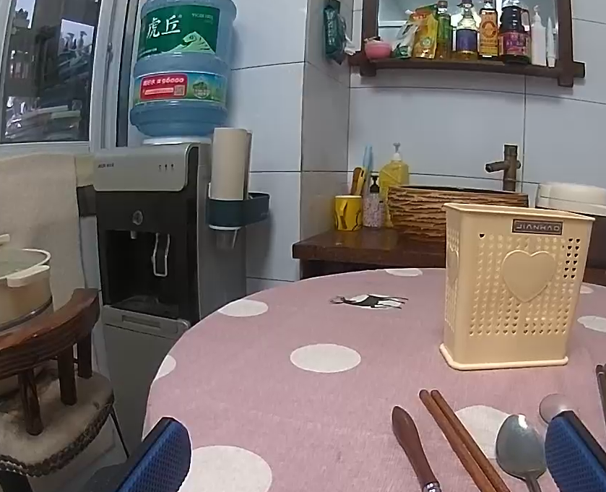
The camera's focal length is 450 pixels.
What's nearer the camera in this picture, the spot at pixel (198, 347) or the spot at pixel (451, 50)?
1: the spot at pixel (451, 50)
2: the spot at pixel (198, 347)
2
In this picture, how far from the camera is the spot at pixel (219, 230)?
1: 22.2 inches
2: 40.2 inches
2
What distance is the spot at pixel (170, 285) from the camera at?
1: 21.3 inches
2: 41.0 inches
2
